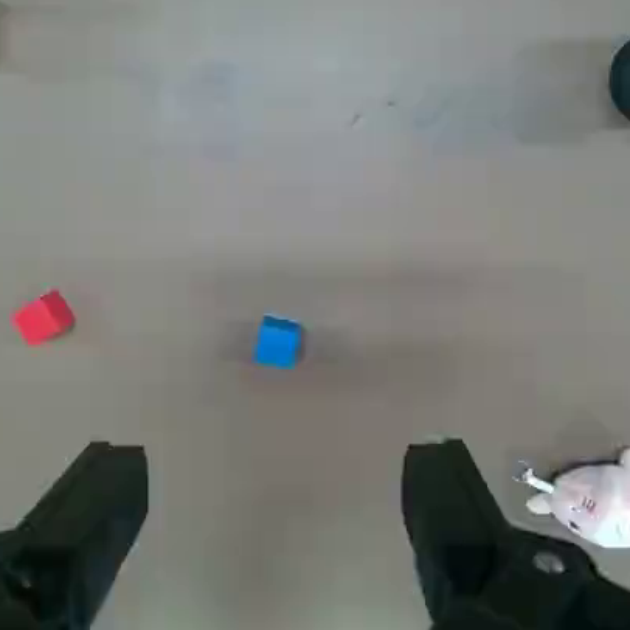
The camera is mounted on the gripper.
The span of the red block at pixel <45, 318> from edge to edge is 5 centimeters.
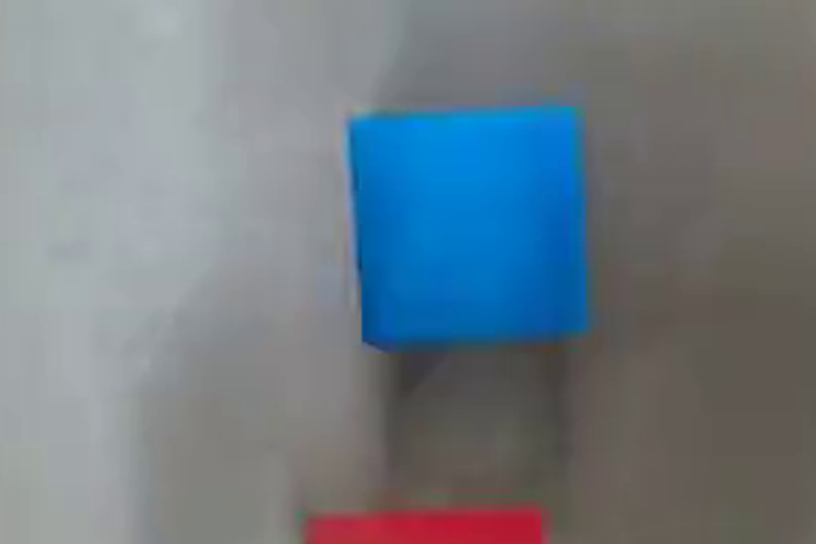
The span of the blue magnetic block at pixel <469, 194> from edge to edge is 3 centimeters.
